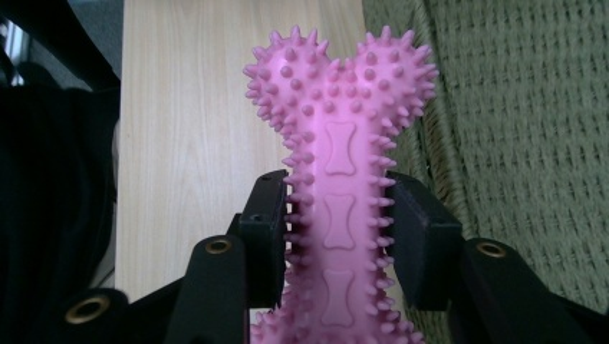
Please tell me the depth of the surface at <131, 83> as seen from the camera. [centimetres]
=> Around 30.6 cm.
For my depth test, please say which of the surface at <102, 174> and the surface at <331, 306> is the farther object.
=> The surface at <102, 174>.
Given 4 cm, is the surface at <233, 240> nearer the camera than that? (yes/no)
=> No.
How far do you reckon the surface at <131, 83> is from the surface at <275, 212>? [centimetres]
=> Around 30.1 cm.
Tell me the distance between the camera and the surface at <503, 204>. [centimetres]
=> Around 24.3 cm.
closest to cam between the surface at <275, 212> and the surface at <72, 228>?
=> The surface at <275, 212>.
